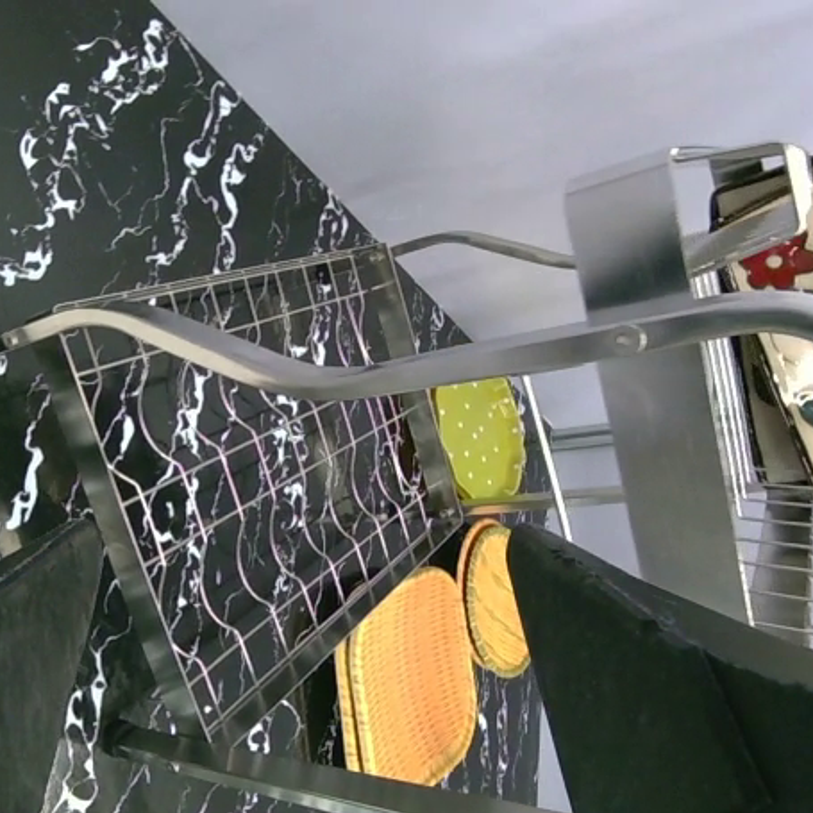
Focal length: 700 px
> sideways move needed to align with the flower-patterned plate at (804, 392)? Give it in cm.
31.2 cm to the right
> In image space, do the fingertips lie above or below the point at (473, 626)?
above
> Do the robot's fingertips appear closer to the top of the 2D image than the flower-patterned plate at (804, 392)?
no
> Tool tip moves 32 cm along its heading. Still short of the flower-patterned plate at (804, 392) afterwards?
no
